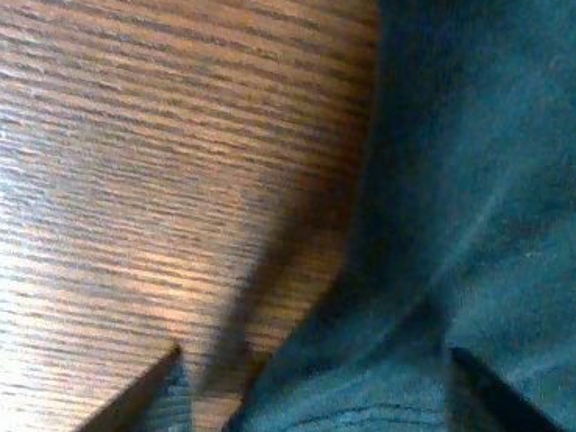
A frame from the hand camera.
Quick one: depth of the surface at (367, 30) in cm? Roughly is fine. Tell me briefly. Close to 7cm.
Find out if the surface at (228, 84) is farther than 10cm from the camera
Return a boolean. False
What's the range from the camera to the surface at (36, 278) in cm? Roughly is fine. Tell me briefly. Approximately 9cm.
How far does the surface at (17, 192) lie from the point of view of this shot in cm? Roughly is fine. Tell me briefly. 8cm, roughly.
